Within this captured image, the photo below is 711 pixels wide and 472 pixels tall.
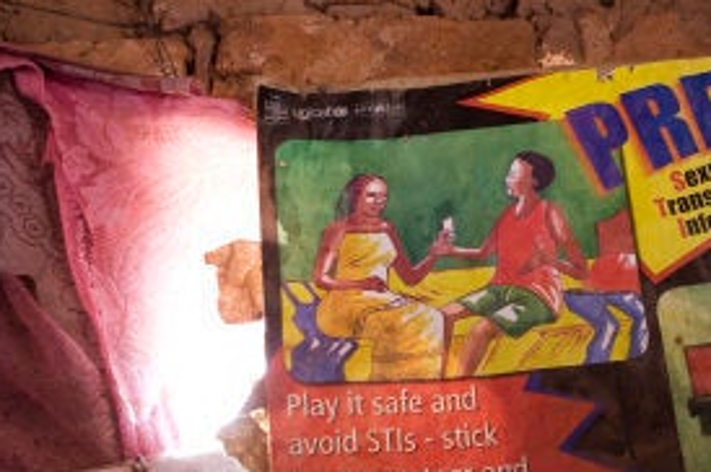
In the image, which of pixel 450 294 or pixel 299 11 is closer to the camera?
pixel 450 294

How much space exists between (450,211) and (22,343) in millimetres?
478

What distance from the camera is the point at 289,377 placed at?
1123mm

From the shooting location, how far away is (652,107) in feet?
3.93

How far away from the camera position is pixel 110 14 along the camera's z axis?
141 centimetres

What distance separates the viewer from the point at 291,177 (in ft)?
3.98

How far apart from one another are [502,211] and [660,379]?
25 cm

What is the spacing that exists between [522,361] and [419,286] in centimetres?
14

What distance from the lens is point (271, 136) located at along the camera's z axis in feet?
4.05

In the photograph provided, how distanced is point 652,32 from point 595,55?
8 centimetres

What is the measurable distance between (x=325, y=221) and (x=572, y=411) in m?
0.34

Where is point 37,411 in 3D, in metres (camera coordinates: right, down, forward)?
(-0.33, 0.19, 1.18)

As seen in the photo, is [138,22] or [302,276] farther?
[138,22]

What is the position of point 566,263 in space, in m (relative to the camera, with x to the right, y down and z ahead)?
(0.23, 0.03, 1.14)

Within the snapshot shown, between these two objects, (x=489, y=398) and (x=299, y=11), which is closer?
(x=489, y=398)

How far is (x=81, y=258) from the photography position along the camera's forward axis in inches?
47.5

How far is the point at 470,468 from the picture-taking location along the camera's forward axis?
108 centimetres

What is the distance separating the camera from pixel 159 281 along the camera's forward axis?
1.21m

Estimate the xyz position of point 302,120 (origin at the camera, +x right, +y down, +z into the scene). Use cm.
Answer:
(-6, -13, 124)

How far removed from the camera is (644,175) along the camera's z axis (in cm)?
117

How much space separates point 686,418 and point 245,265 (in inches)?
20.1
